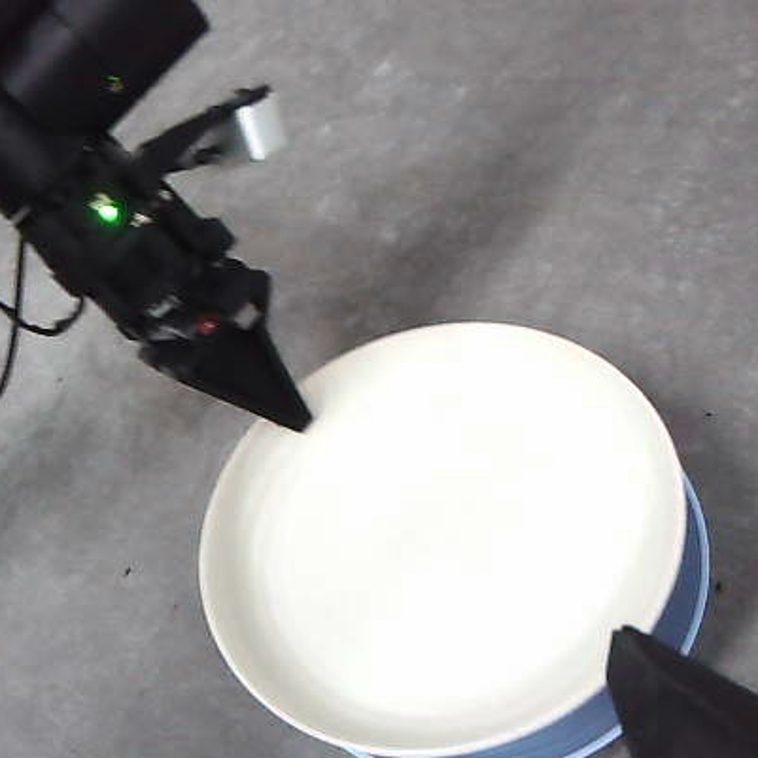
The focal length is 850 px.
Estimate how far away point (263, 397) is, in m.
0.392
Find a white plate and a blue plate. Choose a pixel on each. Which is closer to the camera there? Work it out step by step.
White plate: pixel (424, 566), depth ~ 37.5 cm
Blue plate: pixel (588, 728), depth ~ 33.3 cm
Depths: 33.3 < 37.5
Closer: blue plate
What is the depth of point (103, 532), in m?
0.506
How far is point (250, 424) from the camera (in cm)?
50.7
